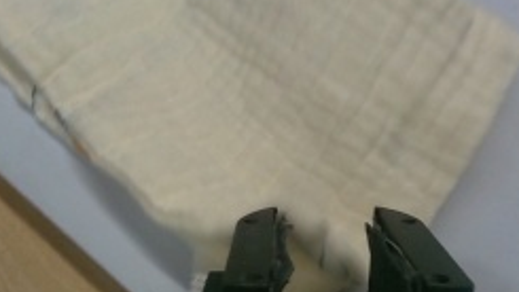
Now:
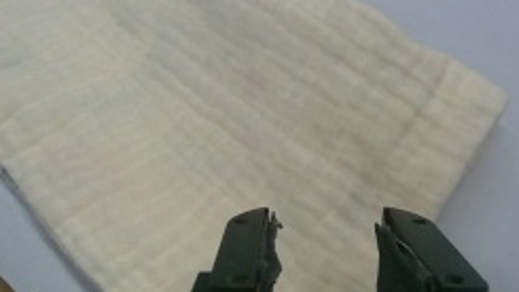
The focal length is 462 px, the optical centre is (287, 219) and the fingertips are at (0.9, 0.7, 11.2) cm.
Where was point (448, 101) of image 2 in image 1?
[479, 46]
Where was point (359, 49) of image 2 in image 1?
out of view
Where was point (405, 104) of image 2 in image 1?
[440, 47]
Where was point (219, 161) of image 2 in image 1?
[255, 104]
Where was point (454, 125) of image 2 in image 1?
[485, 70]
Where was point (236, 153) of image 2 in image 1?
[269, 92]
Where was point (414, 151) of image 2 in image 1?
[448, 94]
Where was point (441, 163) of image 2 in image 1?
[475, 107]
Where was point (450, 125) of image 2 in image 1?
[481, 70]
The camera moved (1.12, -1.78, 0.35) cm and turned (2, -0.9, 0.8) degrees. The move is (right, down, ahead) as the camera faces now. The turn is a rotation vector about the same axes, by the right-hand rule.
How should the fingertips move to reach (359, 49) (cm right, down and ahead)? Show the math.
Match in image 1: out of view, so can't triangulate
Depth ≈ 17.7 cm
Right of the camera = (x − centre x) × depth / focal length = (359 − 287) × 17.7 / 462 = 2.8 cm
Down from the camera = (y − centre y) × depth / focal length = (49 − 219) × 17.7 / 462 = -6.5 cm
Offset = (right, down, depth) − fingertips = (2.8, -6.5, 17.7) − (0.9, 0.7, 11.2) = (1.9, -7.2, 6.5) cm
Between the fingers? no
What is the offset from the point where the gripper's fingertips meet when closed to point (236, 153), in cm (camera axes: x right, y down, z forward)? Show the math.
Match in image 1: (269, 92)
Lens distortion: small
With the camera's turn undone = (269, 92) rotated by (-2, 0.9, -0.8) degrees = (275, 109)
Disparity in y = 109 − 153 = -44 px
Pixels from centre = 109 − 219 = -110 px
Depth = (focal length × move down − pixels from centre × move ahead) / disparity = (462 × (-1.78) − (-110) × 0.35) / (-44) = (-822.36 − (-38.5)) / (-44) = -783.86 / (-44) = 17.8 cm
Right of the camera = (x − centre x) × depth / focal length = (236 − 287) × 17.8 / 462 = -2.0 cm
Down from the camera = (y − centre y) × depth / focal length = (153 − 219) × 17.8 / 462 = -2.5 cm
Offset = (right, down, depth) − fingertips = (-2.0, -2.5, 17.8) − (0.9, 0.7, 11.2) = (-2.9, -3.2, 6.6) cm
Between the fingers? no
